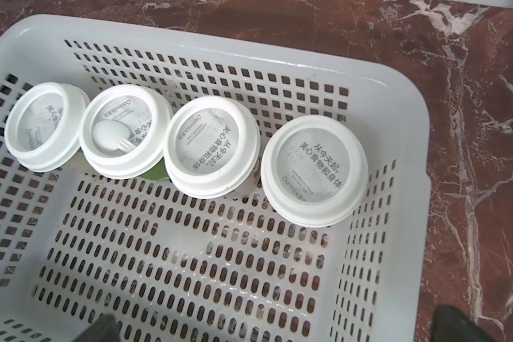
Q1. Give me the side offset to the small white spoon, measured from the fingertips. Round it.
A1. left 5 in

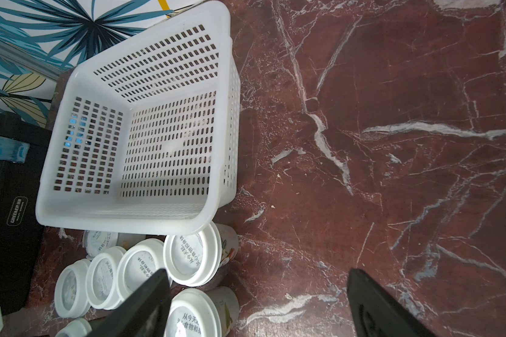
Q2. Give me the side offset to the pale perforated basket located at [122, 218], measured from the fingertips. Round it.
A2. left 6 in

